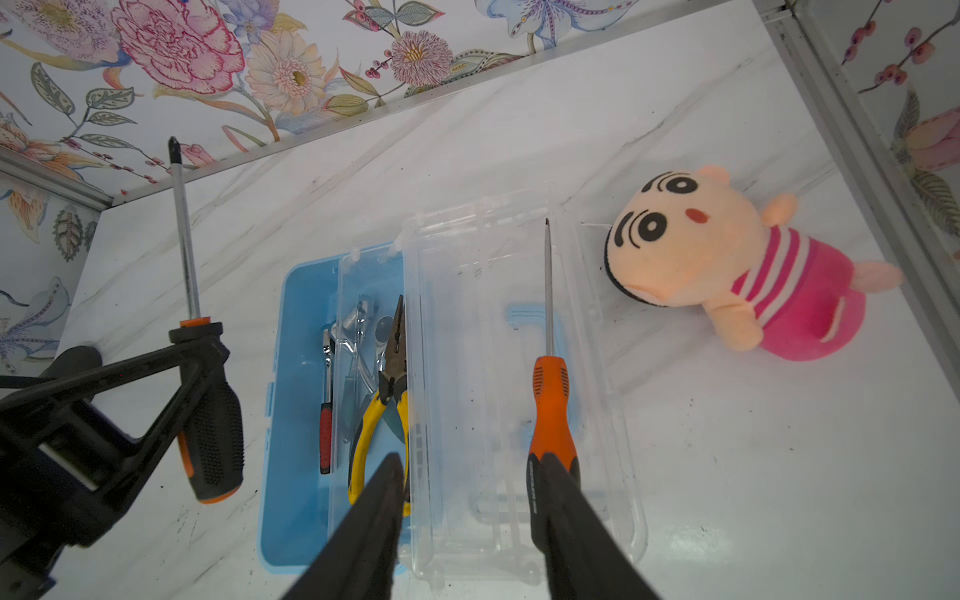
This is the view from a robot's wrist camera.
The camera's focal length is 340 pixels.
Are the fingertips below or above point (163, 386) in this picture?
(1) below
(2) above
1
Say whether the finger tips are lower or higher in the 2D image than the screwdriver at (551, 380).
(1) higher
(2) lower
2
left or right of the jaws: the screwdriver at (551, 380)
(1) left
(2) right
2
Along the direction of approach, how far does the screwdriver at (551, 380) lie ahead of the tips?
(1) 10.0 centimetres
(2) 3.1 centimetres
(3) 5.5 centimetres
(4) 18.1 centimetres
1
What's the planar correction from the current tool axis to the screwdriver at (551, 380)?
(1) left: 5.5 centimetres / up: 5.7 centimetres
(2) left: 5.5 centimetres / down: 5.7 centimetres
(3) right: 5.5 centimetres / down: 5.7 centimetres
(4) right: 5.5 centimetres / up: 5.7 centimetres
3
